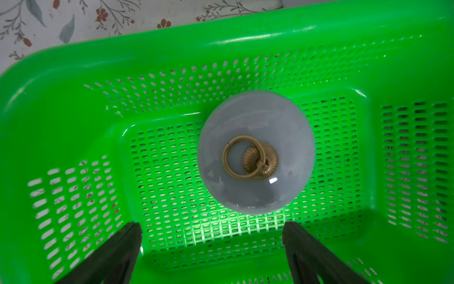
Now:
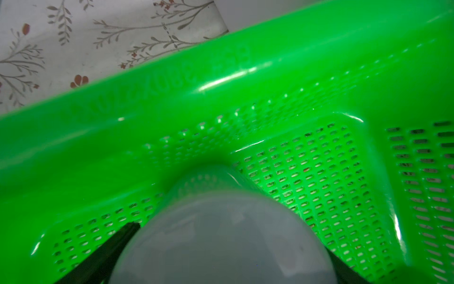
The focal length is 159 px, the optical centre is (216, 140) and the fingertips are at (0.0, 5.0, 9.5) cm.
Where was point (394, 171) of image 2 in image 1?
[379, 139]
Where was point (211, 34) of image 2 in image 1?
[268, 7]
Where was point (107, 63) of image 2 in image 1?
[186, 14]
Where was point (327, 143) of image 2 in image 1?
[336, 110]
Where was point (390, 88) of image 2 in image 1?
[391, 71]
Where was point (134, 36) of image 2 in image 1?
out of view
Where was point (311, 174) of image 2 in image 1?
[319, 130]
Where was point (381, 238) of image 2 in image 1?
[358, 187]
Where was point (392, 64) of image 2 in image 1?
[395, 48]
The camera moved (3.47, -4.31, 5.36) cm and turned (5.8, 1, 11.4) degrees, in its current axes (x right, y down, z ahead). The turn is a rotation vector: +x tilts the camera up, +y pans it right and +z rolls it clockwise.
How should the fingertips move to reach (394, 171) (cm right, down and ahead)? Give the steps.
In image 1: (379, 139)
Lens distortion: small
Corrected for the turn = (379, 139) rotated by (-5.8, -1, -11.4) degrees = (371, 124)
Shift in y = 124 − 171 = -47 px
Pixels from centre = 124 − 140 = -16 px
Depth = (focal length × move down − pixels from centre × move ahead) / shift = (159 × (-4.31) − (-16) × 5.36) / (-47) = (-685.29 − (-85.76)) / (-47) = -599.53 / (-47) = 12.8 cm
Right of the camera = (x − centre x) × depth / focal length = (394 − 216) × 12.8 / 159 = 14.3 cm
Down from the camera = (y − centre y) × depth / focal length = (171 − 140) × 12.8 / 159 = 2.5 cm
From the fingertips = (right, down, depth) − fingertips = (14.3, 2.5, 12.8) − (0.0, 5.0, 9.5) = (14.3, -2.5, 3.3) cm
Would the fingertips close on that exact spot? no
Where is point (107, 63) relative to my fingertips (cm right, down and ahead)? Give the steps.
In image 1: (186, 14)
Lens distortion: small
Corrected for the turn = (186, 14) rotated by (-5.8, -1, -11.4) degrees = (164, 46)
Shift in x = 164 − 107 = 57 px
Pixels from centre = 164 − 216 = -52 px
Depth = (focal length × move right − pixels from centre × move ahead) / shift = (159 × 3.47 − (-52) × 5.36) / 57 = (551.73 − (-278.72)) / 57 = 830.45 / 57 = 14.6 cm
Right of the camera ≈ -10.0 cm
Down from the camera ≈ -6.6 cm
From the fingertips = (right, down, depth) − fingertips = (-10.0, -6.6, 14.6) − (0.0, 5.0, 9.5) = (-10.0, -11.6, 5.1) cm
Would the fingertips close on that exact spot? no
